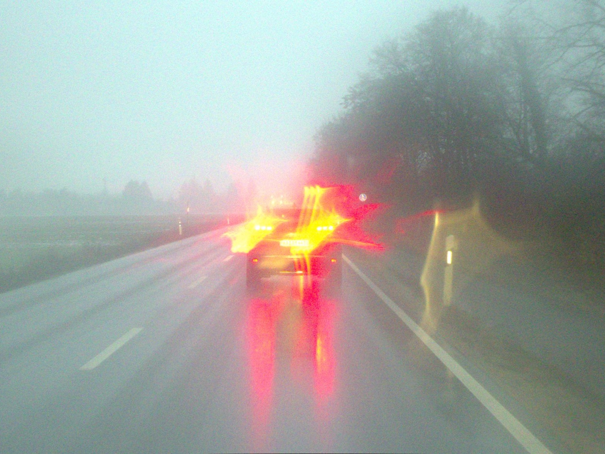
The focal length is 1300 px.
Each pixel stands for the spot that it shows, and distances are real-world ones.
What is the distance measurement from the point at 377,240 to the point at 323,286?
1244mm

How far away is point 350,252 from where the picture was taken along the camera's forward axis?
74.2 ft

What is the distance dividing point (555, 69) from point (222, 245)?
1909 cm

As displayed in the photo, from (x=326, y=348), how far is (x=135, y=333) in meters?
8.14

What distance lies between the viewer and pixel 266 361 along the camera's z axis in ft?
74.4

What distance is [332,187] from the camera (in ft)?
74.2

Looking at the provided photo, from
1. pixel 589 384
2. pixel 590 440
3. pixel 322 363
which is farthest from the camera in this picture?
pixel 322 363

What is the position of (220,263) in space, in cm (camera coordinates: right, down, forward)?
(-143, 64, 2265)

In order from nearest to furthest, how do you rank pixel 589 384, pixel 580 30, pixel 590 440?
1. pixel 590 440
2. pixel 589 384
3. pixel 580 30

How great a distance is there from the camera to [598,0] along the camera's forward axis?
127 feet

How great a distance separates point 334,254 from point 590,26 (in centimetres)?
1828

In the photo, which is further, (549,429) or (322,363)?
(322,363)

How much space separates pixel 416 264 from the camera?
19677mm

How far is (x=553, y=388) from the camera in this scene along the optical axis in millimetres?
11783

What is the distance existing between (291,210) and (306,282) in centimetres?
127

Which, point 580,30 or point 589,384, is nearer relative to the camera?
point 589,384

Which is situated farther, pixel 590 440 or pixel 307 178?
pixel 307 178

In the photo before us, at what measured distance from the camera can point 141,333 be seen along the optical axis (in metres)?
15.7

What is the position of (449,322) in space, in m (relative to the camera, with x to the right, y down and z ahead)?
(2.05, 1.32, 18.09)

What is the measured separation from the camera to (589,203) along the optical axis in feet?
94.3

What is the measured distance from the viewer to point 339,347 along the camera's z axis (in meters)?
22.6

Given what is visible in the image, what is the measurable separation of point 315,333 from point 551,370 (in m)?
9.37

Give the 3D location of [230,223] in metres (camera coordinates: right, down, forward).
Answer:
(-1.25, -0.06, 22.65)
